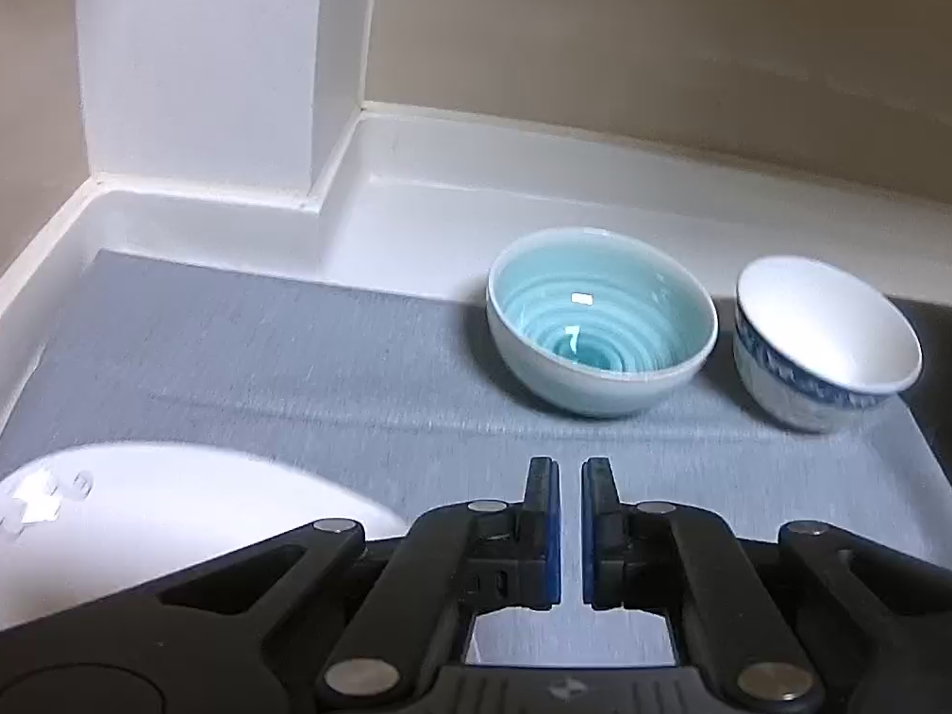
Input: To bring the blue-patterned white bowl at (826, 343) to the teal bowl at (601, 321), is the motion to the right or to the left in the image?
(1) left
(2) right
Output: 1
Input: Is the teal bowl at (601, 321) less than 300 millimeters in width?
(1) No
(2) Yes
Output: 2
